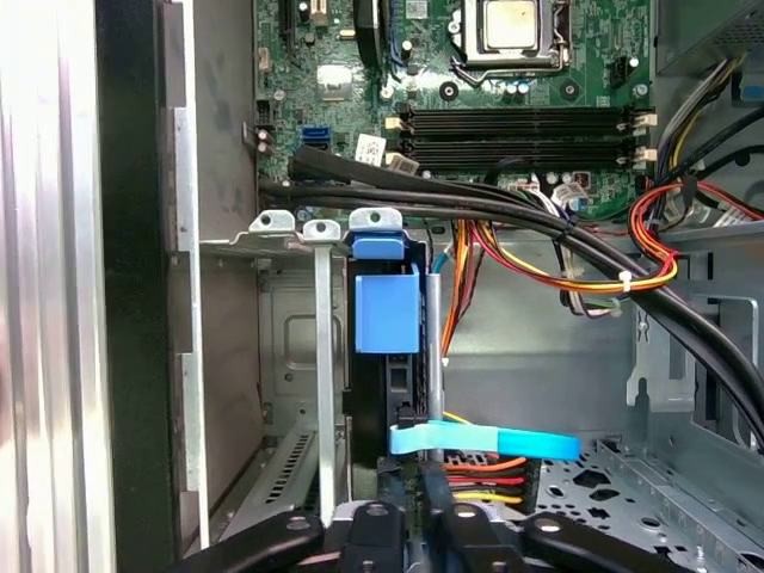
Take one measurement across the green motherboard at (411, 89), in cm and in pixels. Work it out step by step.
Physical size ≈ 24.4 cm
Opposite edges: (257, 89), (648, 89)
Size in pixels = 648 - 257 = 391 px
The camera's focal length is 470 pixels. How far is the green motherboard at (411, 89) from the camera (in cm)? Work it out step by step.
Distance = focal length × physical size / size in pixels = 470 × 24.4 / 391 = 29.3 cm
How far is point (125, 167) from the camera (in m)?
0.14
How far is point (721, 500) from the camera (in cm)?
23.7
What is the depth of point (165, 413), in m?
0.14
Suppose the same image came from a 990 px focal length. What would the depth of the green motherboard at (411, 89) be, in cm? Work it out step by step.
Distance = focal length × physical size / size in pixels = 990 × 24.4 / 391 = 61.8 cm
